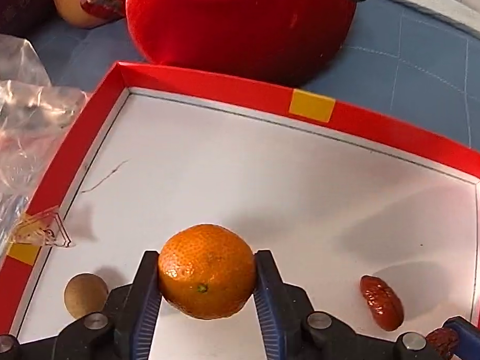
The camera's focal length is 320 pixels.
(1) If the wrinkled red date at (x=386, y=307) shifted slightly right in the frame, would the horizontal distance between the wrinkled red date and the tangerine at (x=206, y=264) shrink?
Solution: no
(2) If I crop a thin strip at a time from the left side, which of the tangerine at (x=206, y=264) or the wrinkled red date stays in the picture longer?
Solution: the wrinkled red date
